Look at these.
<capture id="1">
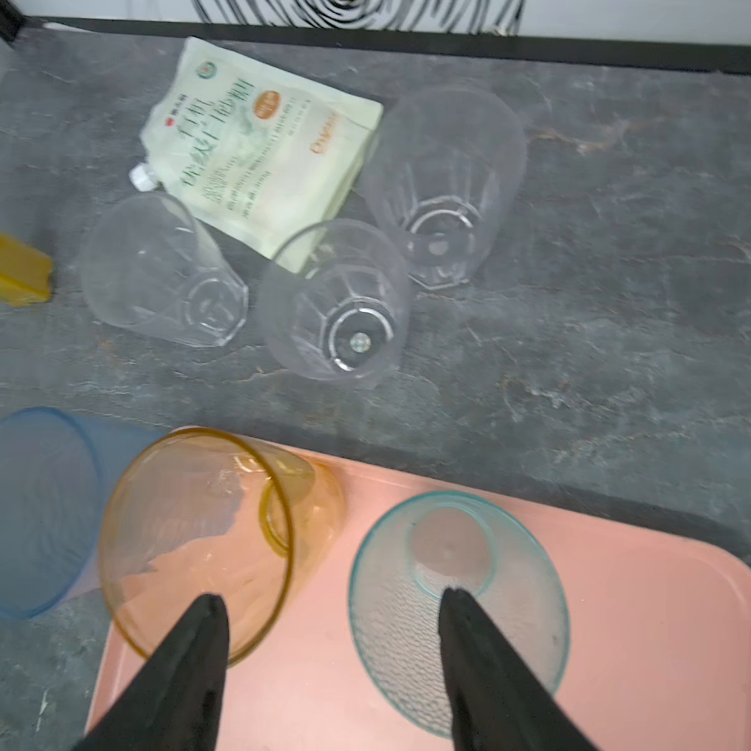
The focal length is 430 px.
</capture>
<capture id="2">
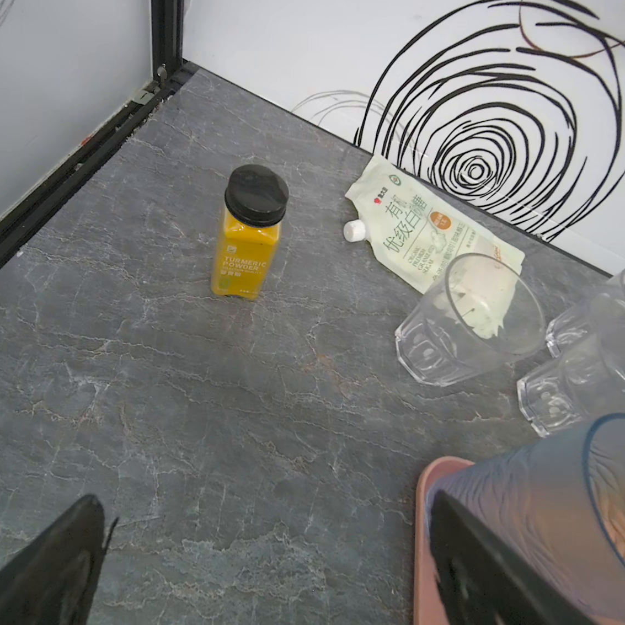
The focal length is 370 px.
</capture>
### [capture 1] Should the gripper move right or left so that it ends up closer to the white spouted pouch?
Left

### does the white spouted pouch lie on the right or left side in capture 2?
Right

